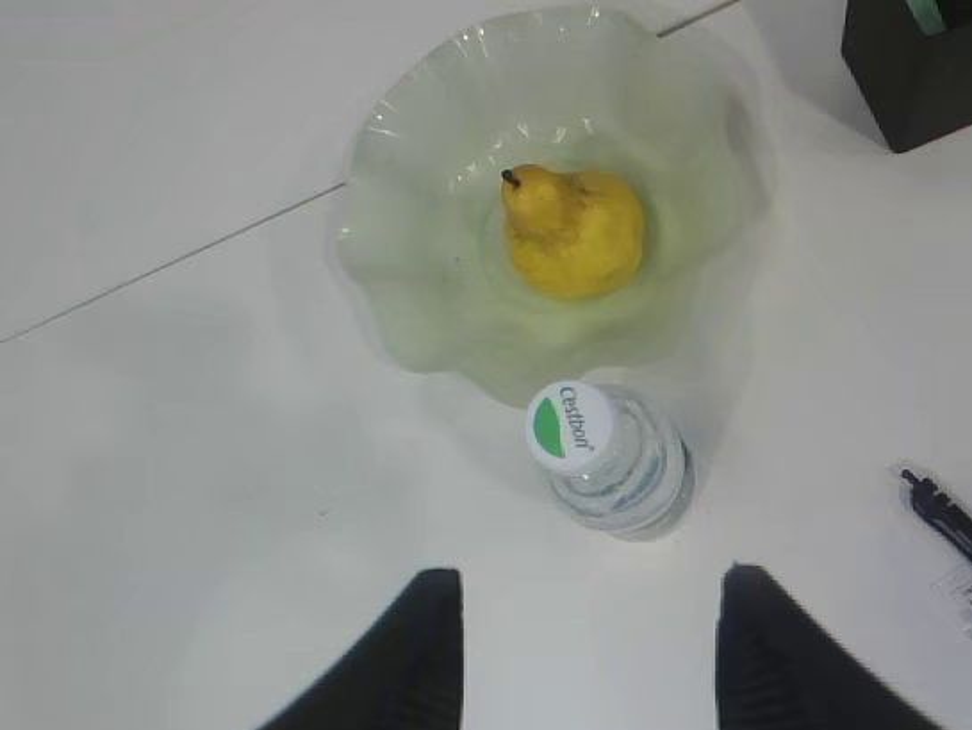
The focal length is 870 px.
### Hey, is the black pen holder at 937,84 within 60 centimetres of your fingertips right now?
Yes

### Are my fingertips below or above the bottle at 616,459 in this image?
Below

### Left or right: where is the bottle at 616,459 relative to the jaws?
Right

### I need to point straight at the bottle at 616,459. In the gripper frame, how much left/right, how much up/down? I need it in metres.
Right: 0.01 metres and down: 0.05 metres

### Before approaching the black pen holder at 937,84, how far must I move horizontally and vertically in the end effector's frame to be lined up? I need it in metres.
Right: 0.16 metres and up: 0.06 metres

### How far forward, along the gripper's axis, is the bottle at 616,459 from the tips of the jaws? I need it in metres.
0.17 metres

